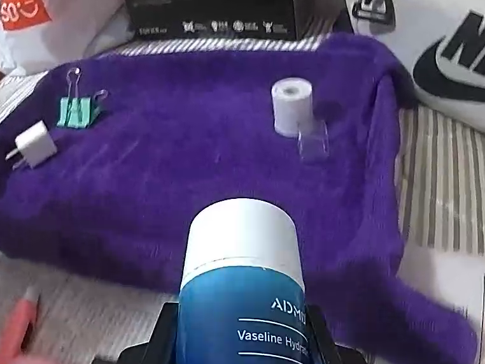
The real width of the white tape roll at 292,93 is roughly 2.8 cm.
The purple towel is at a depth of 29.9 cm.
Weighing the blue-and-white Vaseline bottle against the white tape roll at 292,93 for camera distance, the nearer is the blue-and-white Vaseline bottle.
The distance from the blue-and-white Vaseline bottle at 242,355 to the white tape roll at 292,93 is 21.7 cm.
